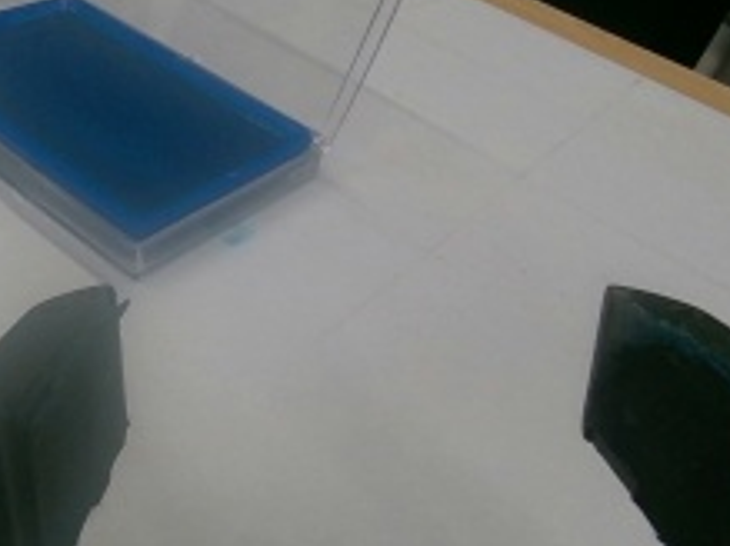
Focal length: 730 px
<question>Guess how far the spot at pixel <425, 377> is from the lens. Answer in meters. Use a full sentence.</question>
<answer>The estimated depth of the spot at pixel <425, 377> from the camera is 0.20 meters.</answer>
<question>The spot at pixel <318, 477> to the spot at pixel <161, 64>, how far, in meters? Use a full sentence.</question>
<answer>The real-world distance between the spot at pixel <318, 477> and the spot at pixel <161, 64> is approximately 0.17 meters.</answer>
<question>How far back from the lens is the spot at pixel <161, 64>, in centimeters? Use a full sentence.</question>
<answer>Measured from the camera, the spot at pixel <161, 64> is 27 centimeters away.</answer>
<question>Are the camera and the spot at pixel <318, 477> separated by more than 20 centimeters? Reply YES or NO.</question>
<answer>NO</answer>
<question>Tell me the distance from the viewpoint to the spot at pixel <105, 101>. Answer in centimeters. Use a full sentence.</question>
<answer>Seen from the camera, the spot at pixel <105, 101> lies at a depth of 24 centimeters.</answer>
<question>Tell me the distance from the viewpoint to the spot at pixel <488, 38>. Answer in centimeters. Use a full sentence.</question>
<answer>The distance from the camera to the spot at pixel <488, 38> is 40 centimeters.</answer>
